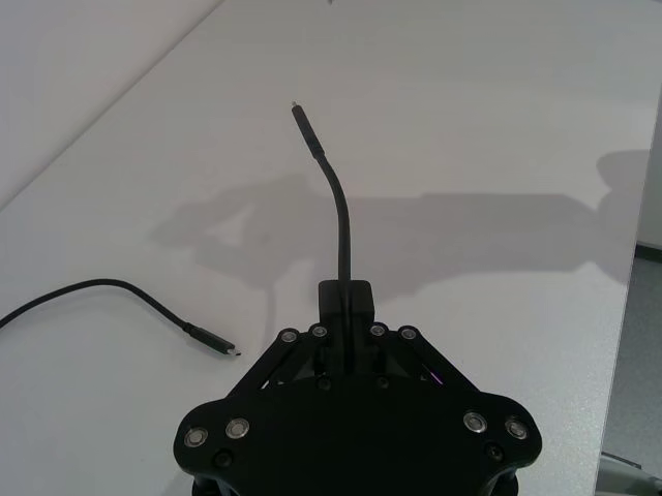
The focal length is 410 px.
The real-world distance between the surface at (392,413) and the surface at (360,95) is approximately 39.9 centimetres.
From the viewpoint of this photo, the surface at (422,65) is 48.4 centimetres away.
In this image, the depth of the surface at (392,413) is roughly 10.3 centimetres.
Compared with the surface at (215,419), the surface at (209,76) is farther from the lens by 37.5 centimetres.
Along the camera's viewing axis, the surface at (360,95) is 44.5 centimetres out.
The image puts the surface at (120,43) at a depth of 46.1 centimetres.
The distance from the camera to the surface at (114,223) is 32.7 centimetres.
